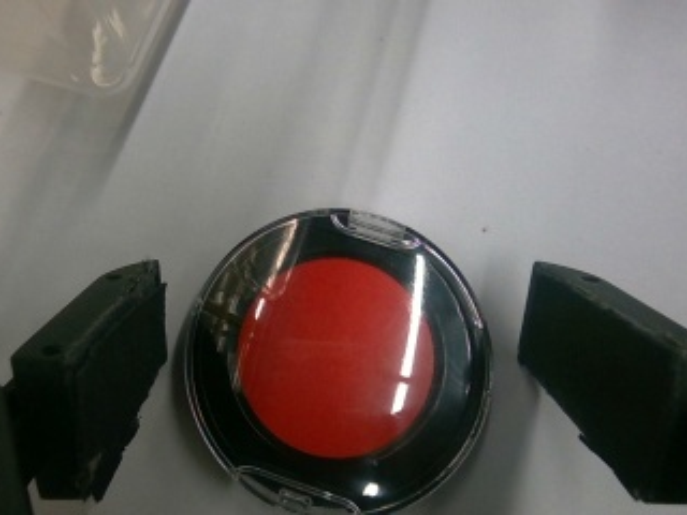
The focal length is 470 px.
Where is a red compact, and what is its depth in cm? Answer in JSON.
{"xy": [338, 337], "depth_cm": 9.8}
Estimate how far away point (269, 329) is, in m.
0.10
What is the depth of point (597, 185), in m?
0.12
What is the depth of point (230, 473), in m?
0.09
